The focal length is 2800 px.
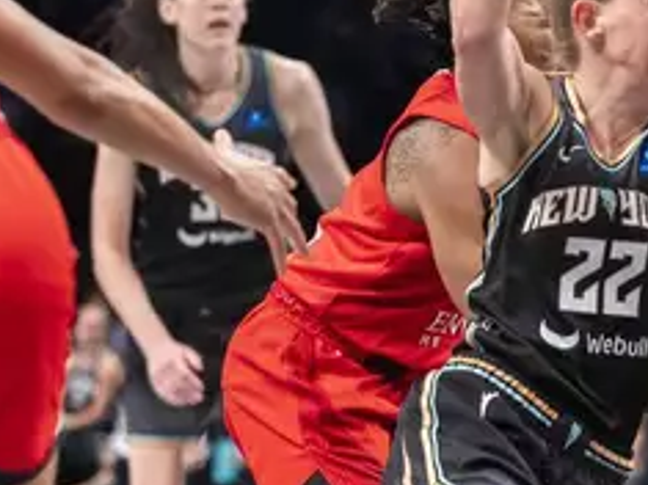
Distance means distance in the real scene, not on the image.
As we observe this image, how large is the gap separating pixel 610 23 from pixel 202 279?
306 centimetres

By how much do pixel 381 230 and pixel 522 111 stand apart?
639mm

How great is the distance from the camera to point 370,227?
5.42m

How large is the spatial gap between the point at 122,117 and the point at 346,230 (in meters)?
1.58

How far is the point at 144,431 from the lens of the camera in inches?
299

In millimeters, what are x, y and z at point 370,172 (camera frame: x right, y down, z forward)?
(92, -138, 5518)

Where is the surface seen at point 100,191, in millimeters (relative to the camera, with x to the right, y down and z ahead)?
(-600, -137, 7572)

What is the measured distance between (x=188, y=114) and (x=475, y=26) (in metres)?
2.99

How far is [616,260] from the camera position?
188 inches

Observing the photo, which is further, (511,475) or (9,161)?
(511,475)

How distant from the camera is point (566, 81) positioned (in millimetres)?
5023

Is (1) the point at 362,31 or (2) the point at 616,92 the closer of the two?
(2) the point at 616,92

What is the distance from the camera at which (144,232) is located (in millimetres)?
7947

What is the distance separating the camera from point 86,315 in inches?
666

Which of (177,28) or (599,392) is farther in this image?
(177,28)

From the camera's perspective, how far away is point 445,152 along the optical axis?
516 cm

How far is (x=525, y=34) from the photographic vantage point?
17.8 ft

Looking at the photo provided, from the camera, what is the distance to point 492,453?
472 cm

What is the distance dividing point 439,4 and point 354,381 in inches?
31.1

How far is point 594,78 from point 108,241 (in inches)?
109

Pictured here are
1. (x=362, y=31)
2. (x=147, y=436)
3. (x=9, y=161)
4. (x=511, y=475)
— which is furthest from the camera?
(x=362, y=31)

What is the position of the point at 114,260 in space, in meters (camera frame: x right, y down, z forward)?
(-0.56, 0.05, 7.48)

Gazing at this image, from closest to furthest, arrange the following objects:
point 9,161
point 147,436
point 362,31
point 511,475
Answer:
point 9,161 → point 511,475 → point 147,436 → point 362,31
